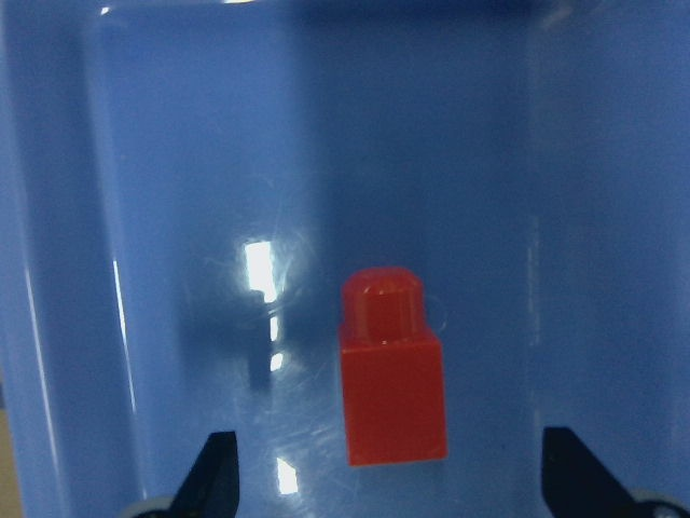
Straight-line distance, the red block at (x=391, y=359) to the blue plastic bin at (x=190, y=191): 9 cm.
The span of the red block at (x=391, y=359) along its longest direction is 6 cm.
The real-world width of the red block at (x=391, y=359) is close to 3 cm.
